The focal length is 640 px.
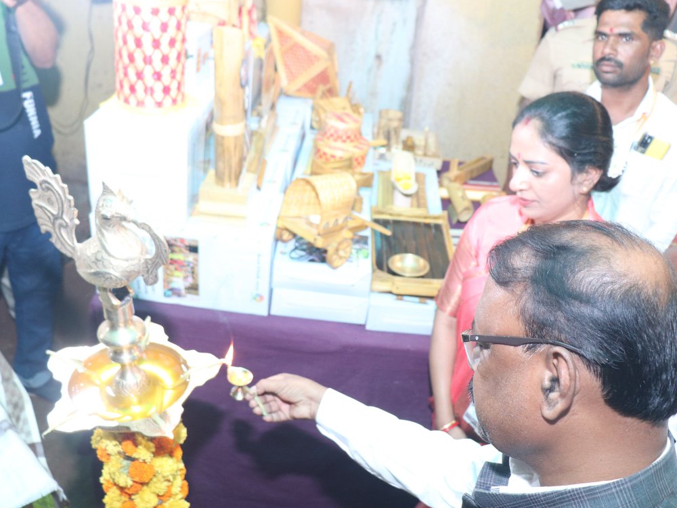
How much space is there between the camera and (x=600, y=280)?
3.08ft

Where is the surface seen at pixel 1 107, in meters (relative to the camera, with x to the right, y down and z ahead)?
(-1.37, -0.60, 2.57)

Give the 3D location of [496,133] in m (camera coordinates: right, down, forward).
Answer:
(1.27, -0.96, 5.20)

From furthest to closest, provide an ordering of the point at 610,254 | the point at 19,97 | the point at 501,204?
1. the point at 19,97
2. the point at 501,204
3. the point at 610,254

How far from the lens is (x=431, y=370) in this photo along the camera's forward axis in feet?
7.41

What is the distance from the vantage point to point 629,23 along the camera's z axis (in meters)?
2.63

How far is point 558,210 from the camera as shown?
6.61 feet

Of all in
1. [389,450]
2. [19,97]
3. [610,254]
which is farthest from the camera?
[19,97]

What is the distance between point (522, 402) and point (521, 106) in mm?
4019

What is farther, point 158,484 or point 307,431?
point 307,431

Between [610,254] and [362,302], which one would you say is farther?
[362,302]

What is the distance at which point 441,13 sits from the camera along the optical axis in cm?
476

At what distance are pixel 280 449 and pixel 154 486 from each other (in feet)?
2.99

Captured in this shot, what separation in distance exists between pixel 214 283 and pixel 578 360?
1.63 metres

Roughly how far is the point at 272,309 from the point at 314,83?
179 cm

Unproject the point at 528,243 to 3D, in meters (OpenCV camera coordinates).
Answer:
(0.30, -0.02, 1.04)

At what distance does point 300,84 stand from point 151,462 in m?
2.59

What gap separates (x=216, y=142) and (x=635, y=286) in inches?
70.0

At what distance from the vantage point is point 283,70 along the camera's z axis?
3.58 metres

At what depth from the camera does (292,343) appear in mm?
2408

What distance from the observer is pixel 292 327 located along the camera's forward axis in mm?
2401

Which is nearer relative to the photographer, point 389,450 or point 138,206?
point 389,450

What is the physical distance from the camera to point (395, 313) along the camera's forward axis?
7.95ft
